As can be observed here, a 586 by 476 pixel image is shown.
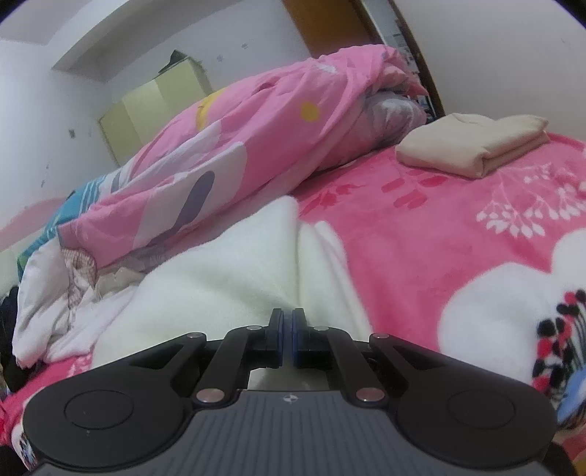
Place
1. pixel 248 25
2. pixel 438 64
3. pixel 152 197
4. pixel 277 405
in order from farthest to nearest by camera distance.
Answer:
pixel 248 25 > pixel 438 64 > pixel 152 197 > pixel 277 405

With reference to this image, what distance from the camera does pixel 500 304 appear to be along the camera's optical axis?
0.408 feet

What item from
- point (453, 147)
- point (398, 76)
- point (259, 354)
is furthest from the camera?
point (398, 76)

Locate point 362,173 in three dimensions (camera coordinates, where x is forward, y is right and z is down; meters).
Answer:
(0.557, 0.155, -0.168)

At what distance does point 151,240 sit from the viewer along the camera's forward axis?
1.702 ft

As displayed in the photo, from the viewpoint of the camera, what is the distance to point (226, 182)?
1.617 ft

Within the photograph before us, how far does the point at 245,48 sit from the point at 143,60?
1.069m

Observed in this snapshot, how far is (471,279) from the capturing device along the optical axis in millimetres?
157

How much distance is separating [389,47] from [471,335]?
0.950m

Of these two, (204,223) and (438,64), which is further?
(438,64)

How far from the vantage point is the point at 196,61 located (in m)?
1.950

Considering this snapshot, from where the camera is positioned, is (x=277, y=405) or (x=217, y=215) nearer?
(x=277, y=405)

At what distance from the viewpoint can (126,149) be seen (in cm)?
198.8

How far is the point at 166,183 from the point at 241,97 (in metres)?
0.294

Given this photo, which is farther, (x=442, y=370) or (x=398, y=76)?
(x=398, y=76)

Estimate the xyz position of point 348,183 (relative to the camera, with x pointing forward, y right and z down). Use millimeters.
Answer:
(536, 118, -137)

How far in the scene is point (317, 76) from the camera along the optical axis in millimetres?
580

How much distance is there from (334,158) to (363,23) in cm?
243.8

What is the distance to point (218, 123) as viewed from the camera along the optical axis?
1.775ft

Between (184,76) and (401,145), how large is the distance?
6.980 ft

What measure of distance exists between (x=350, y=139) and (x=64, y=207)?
40.28 inches

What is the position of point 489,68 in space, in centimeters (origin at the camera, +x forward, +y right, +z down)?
(88.9, 104.0, -95.5)

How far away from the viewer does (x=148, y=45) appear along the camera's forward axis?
1.908 m
